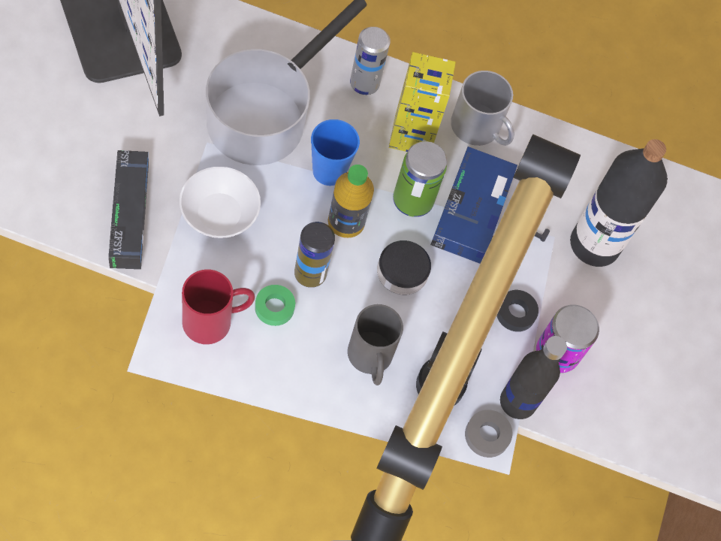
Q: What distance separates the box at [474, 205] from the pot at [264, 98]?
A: 1.3 feet
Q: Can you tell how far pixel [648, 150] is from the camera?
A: 6.1 feet
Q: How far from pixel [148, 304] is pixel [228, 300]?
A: 2.5 feet
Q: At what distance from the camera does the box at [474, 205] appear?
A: 6.9 feet
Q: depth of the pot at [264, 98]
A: 7.2 feet
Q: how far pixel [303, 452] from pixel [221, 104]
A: 2.5 feet
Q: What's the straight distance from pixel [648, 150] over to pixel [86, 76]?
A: 3.1 feet
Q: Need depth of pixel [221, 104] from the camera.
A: 7.1 feet
